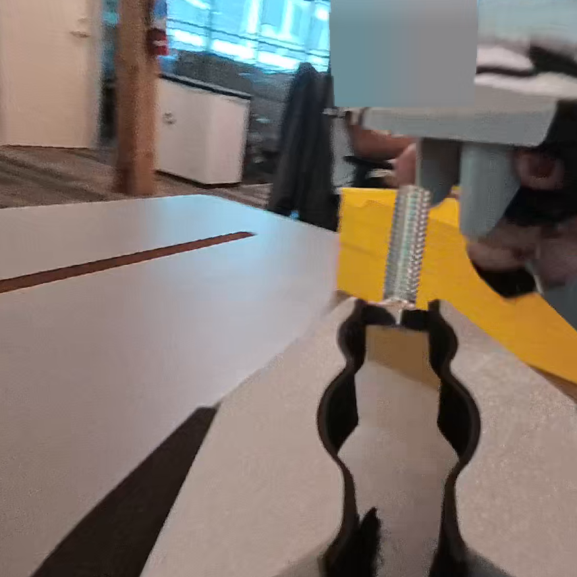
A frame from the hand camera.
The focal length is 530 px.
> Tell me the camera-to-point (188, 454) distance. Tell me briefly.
The camera is 3.4 inches from point (188, 454).
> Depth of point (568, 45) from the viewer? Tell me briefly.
The camera is 9.0 inches from point (568, 45).
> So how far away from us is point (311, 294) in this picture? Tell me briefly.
Approximately 21.2 inches.
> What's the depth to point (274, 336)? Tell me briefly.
Looks like 16.6 inches.
